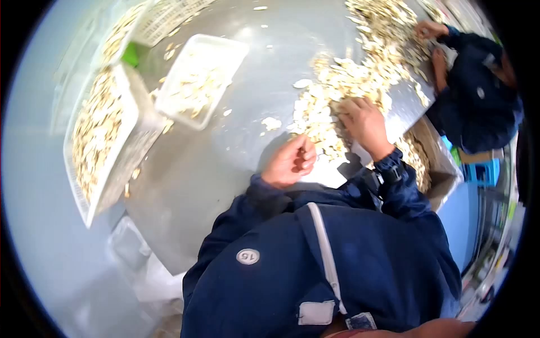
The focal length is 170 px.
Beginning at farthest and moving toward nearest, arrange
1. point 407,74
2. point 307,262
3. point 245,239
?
point 407,74
point 245,239
point 307,262

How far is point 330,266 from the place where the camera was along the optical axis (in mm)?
161

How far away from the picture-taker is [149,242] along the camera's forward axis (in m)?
0.491

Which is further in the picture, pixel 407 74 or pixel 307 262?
pixel 407 74

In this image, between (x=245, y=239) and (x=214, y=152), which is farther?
(x=214, y=152)

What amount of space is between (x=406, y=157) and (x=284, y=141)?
59.8 centimetres

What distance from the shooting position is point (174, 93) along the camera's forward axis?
436 mm

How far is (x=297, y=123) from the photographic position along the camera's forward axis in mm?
402

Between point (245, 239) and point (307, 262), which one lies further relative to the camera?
point (245, 239)

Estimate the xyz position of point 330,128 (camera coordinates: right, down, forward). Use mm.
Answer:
(153, -80, 384)

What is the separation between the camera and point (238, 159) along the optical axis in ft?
1.417

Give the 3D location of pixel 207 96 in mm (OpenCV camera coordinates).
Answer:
(-151, -174, 415)

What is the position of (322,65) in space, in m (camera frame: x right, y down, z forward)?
(0.150, -0.256, 0.385)

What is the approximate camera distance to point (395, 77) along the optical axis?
0.352 metres

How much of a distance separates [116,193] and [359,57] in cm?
90.3

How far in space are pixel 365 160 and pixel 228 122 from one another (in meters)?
0.366

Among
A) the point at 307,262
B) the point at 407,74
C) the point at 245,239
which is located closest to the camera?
the point at 307,262

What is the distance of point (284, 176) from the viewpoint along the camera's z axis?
1.235 feet

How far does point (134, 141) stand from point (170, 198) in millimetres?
202

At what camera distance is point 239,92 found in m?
0.417

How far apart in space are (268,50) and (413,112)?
465 mm

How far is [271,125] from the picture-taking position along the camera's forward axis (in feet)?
1.356

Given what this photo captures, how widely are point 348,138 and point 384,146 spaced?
11.0 cm
